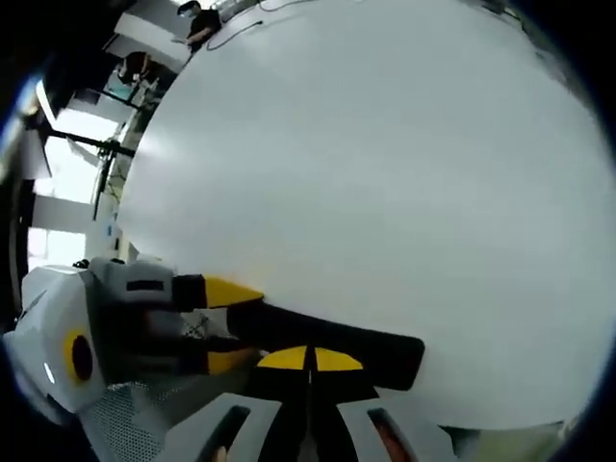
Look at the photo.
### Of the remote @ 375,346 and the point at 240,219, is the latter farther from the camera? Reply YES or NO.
YES

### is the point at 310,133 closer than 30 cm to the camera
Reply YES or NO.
YES

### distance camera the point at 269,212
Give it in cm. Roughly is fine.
17

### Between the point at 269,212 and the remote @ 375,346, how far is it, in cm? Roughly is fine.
13

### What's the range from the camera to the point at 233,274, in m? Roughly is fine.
0.18

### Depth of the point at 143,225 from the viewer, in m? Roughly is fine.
0.31

